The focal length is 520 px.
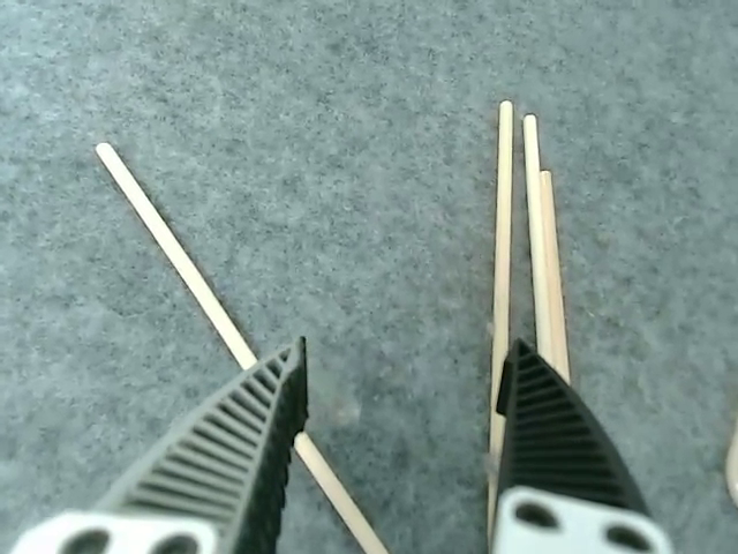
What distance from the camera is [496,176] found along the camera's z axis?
0.219 m

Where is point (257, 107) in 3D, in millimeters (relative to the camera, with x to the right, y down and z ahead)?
(-44, -67, 208)

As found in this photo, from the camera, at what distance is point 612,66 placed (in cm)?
25.1

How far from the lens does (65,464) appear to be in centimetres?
15.7

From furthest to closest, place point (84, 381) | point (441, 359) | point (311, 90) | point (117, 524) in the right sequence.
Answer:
point (311, 90), point (441, 359), point (84, 381), point (117, 524)

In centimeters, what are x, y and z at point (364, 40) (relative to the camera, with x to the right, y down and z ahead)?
(-0.1, -10.3, 22.8)

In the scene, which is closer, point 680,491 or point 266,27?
point 680,491

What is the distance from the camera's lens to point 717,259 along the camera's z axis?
228mm

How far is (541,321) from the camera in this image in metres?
0.199

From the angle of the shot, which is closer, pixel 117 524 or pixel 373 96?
pixel 117 524

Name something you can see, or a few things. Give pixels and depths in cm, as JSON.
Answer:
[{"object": "bench", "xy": [347, 173], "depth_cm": 20.6}]

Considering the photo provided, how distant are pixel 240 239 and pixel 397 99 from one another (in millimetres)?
91

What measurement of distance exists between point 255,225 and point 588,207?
14.0 centimetres

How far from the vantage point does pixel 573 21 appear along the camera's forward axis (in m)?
0.255

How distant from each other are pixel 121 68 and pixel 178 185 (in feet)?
0.180

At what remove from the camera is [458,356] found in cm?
19.0

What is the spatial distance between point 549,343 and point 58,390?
0.168 meters

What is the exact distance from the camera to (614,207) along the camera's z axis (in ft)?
0.740
